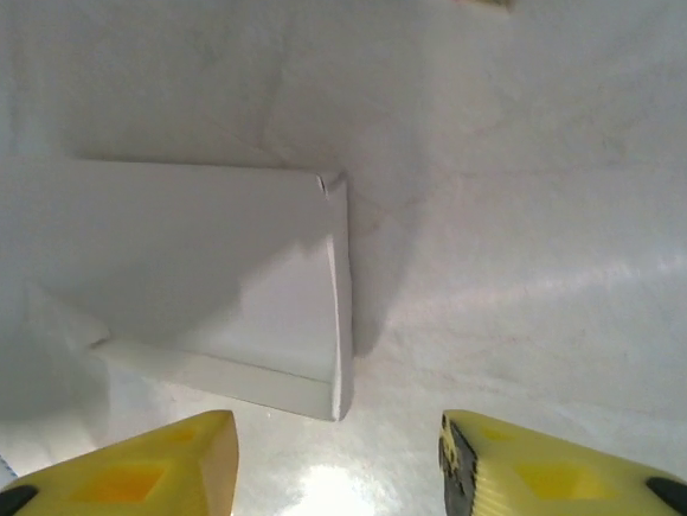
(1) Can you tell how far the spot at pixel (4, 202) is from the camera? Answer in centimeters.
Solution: 34.3
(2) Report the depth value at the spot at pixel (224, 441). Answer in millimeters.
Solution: 85
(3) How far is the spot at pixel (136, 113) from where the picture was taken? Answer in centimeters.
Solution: 25.4
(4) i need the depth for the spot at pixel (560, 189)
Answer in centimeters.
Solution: 18.5
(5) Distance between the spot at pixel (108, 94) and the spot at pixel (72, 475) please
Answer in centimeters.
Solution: 24.5
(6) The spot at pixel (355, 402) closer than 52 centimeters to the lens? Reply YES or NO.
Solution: YES.
